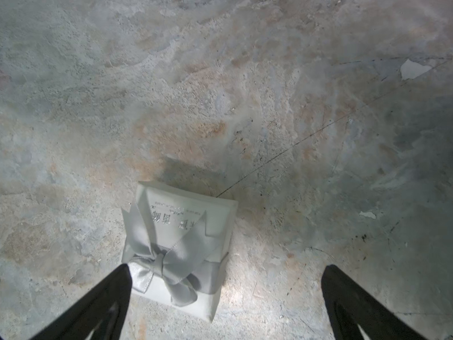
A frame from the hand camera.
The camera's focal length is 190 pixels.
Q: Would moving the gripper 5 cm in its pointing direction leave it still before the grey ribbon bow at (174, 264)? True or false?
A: False
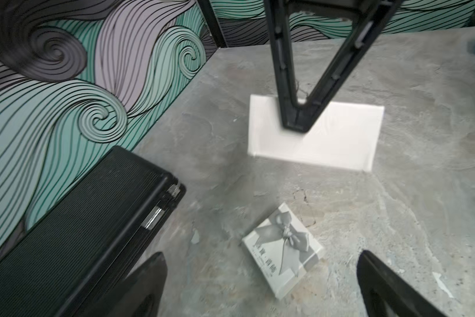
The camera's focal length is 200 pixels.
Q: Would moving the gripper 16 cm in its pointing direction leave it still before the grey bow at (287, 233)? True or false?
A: False
